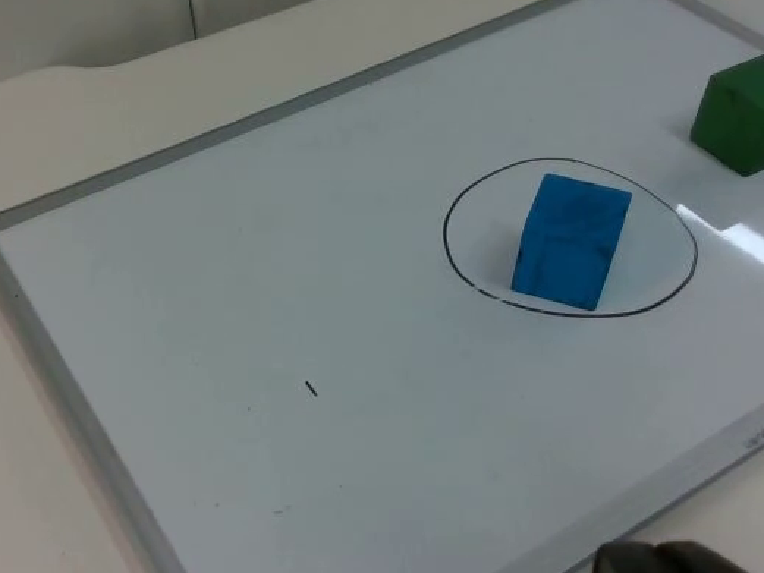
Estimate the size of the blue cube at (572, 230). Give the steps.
True size ≈ 6.8 cm
Endpoints: (553, 301), (586, 182)
Size in the image = √((586 - 553)² + (301 - 182)²) = 123 px
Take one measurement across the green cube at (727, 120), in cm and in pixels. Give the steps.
True size ≈ 5.8 cm
Endpoints: (727, 71), (727, 164)
Size in the image = 164 - 71 = 93 px
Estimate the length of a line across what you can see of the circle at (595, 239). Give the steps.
True size ≈ 15.0 cm
Endpoints: (443, 229), (697, 247)
Size in the image = √((697 - 443)² + (247 - 229)²) = 255 px
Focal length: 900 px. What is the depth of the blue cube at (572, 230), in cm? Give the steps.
Depth = focal length × true size / size in the image = 900 × 6.8 / 123 = 49.8 cm
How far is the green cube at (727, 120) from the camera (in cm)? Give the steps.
Depth = focal length × true size / size in the image = 900 × 5.8 / 93 = 56.1 cm
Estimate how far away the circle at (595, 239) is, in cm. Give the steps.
Depth = focal length × true size / size in the image = 900 × 15.0 / 255 = 52.9 cm
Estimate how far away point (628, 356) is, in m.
0.490
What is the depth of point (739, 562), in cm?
41.1
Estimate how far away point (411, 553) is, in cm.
41.9
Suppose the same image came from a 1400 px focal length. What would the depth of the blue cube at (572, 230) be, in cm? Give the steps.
Depth = focal length × true size / size in the image = 1400 × 6.8 / 123 = 77.4 cm
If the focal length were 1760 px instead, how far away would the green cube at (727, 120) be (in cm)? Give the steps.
Depth = focal length × true size / size in the image = 1760 × 5.8 / 93 = 109.8 cm
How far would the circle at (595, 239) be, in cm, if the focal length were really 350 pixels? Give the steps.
Depth = focal length × true size / size in the image = 350 × 15.0 / 255 = 20.6 cm
